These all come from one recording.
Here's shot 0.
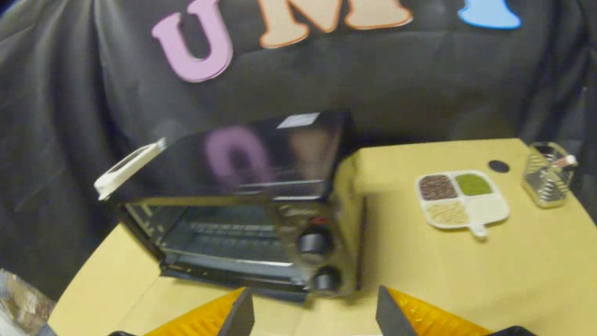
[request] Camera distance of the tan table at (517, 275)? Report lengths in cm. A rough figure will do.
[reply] 21 cm.
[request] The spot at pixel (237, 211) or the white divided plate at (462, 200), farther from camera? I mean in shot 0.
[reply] The spot at pixel (237, 211).
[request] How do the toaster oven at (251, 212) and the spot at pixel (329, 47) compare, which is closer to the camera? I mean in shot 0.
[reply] The toaster oven at (251, 212).
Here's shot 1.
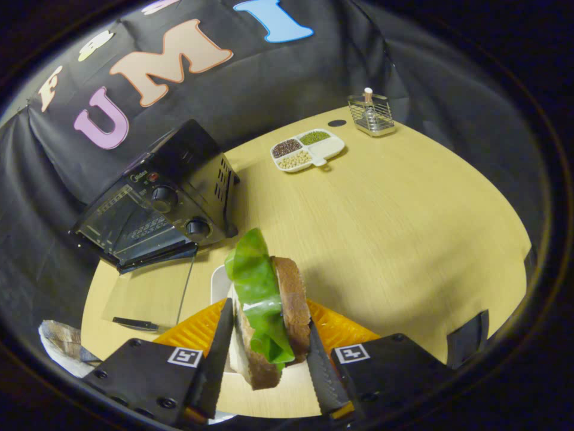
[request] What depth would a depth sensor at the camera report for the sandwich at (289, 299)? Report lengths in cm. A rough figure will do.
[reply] 10 cm.
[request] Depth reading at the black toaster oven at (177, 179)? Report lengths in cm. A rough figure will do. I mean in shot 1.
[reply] 21 cm.
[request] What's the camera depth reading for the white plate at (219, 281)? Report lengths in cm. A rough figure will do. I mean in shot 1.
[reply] 21 cm.
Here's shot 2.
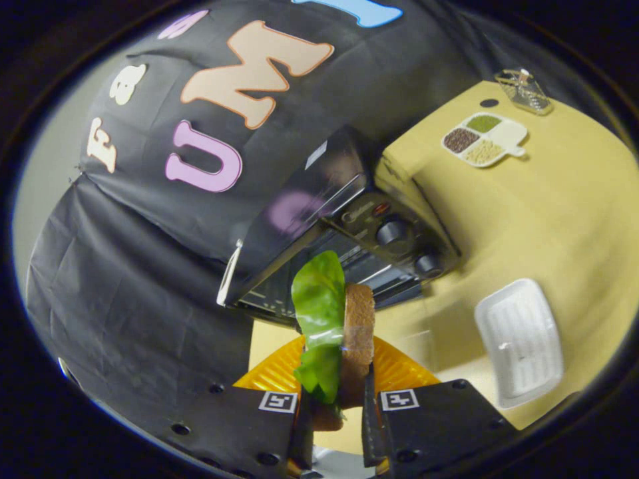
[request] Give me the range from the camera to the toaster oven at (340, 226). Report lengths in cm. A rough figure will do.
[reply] 19 cm.
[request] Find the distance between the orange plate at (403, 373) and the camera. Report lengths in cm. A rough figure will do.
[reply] 8 cm.
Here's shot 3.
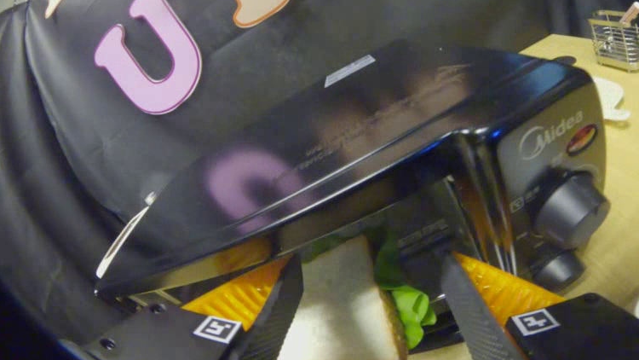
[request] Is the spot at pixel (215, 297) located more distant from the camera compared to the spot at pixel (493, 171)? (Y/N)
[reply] Y.
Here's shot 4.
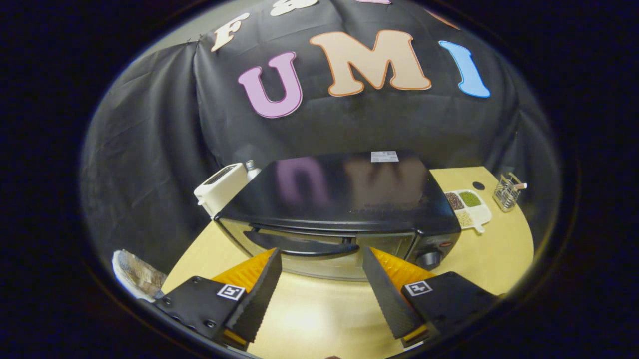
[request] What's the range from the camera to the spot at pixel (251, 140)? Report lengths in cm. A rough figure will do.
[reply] 69 cm.
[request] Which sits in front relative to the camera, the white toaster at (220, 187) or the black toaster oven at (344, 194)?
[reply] The black toaster oven.
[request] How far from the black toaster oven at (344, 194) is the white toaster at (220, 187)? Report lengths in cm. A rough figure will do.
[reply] 42 cm.
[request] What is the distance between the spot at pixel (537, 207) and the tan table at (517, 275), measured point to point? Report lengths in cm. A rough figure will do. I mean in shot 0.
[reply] 16 cm.
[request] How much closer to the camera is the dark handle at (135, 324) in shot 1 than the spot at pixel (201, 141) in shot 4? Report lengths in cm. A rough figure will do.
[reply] 46 cm.
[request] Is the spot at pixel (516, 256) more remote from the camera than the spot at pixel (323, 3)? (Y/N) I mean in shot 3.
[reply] N.
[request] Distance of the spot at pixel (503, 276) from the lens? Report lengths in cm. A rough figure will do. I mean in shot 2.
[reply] 19 cm.
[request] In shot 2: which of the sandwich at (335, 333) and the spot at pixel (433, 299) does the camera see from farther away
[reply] The spot at pixel (433, 299).
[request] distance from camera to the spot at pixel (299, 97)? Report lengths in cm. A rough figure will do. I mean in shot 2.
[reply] 46 cm.
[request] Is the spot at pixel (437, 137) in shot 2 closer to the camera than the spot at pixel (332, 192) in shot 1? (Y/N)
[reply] N.
